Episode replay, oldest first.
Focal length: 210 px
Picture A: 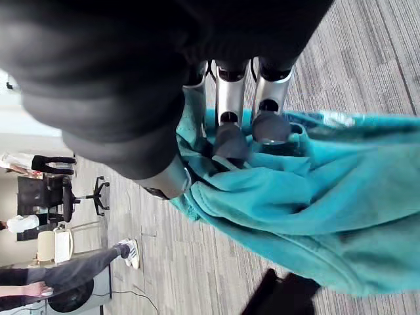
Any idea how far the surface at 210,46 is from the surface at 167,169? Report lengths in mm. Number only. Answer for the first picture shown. 48
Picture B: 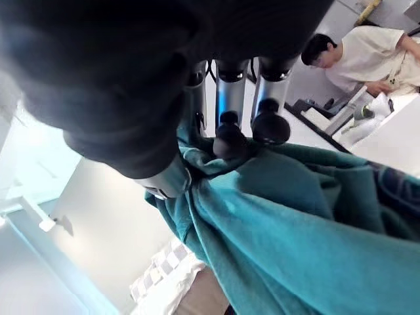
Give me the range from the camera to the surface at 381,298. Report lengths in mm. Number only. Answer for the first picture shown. 503
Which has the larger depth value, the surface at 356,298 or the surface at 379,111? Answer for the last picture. surface at 379,111
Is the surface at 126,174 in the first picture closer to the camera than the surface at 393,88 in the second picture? Yes
